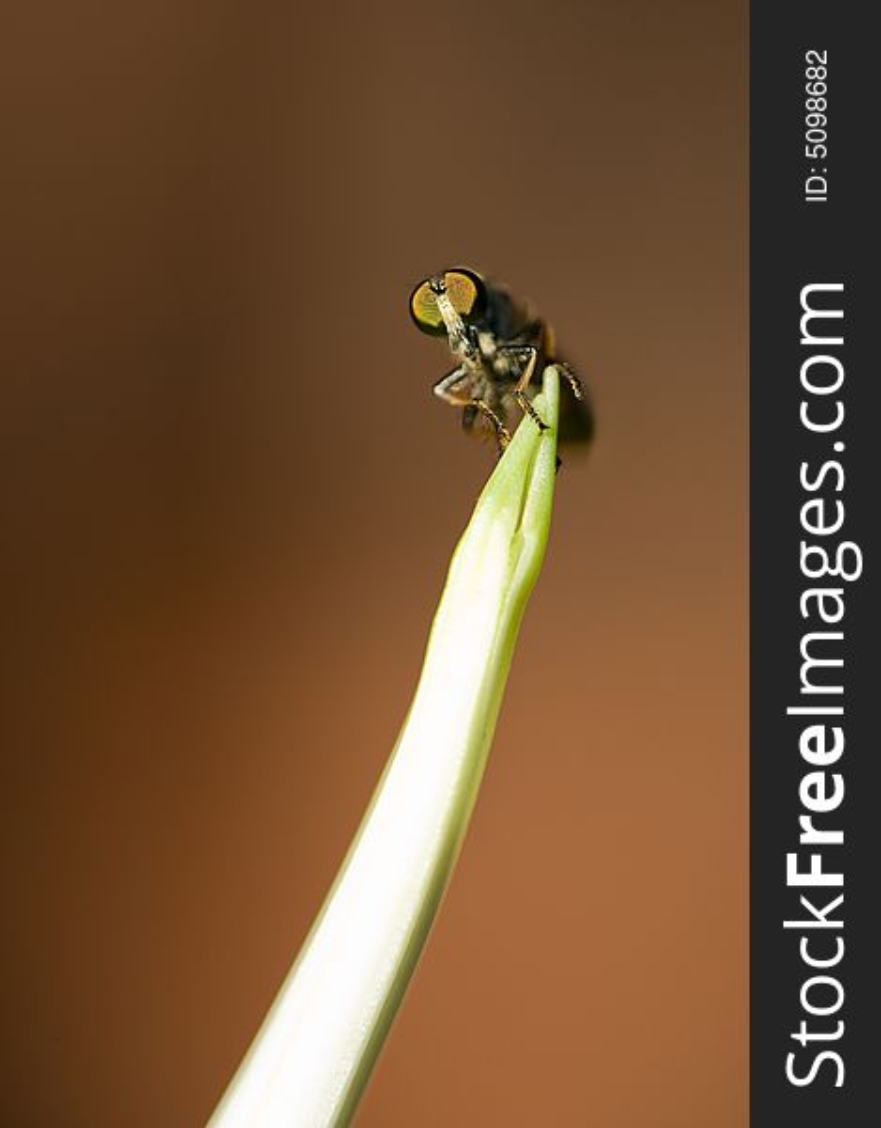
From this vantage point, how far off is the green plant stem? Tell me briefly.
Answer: 8 cm.
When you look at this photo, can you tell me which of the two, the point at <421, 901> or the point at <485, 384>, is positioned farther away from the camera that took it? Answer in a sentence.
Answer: The point at <485, 384> is the farther one.
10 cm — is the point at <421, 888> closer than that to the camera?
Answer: Yes
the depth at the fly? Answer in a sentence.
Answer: That's 10 cm.
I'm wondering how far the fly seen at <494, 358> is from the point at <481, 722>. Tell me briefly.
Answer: approx 2 cm
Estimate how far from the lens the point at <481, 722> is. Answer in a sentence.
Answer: It's roughly 8 cm from the lens.
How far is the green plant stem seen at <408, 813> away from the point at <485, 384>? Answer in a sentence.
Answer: It comes to 3 cm.
